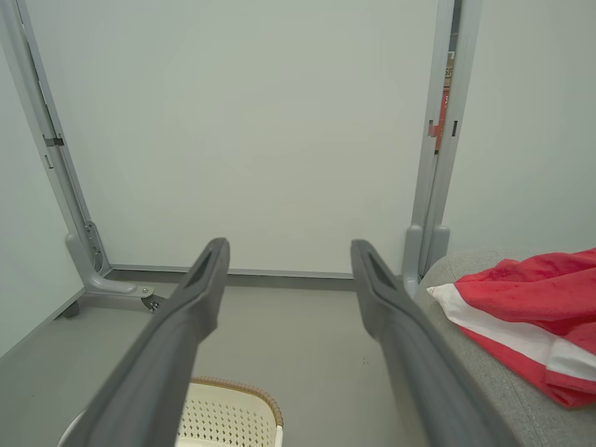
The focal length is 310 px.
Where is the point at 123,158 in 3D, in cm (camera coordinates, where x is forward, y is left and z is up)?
(81.8, 48.9, 18.3)

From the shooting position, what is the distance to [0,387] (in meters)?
0.649

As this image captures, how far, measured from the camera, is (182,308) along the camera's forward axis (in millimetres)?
77

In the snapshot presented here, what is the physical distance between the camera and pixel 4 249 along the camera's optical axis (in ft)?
2.041

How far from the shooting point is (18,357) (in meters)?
0.728

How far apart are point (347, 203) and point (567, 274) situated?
20.97 inches

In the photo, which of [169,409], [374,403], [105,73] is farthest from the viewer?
[105,73]

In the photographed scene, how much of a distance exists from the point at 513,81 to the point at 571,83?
11.8 centimetres

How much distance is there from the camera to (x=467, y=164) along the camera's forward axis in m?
0.745

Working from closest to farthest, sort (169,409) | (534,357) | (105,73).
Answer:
(169,409)
(534,357)
(105,73)

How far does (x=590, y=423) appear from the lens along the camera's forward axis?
0.237 metres

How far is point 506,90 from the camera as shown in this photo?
0.672 meters

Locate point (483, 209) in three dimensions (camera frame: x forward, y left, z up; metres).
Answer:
(0.785, -0.461, 0.035)

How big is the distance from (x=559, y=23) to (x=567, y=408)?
28.44 inches

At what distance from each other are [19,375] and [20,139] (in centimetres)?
57.0

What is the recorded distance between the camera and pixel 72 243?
2.597 ft

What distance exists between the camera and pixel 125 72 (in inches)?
28.48

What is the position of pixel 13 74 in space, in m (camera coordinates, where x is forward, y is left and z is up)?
(0.623, 0.642, 0.337)

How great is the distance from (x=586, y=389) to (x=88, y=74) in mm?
1037

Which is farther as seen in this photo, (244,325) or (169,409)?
(244,325)

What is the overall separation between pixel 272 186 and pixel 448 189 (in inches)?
17.33

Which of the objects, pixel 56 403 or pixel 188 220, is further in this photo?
pixel 188 220
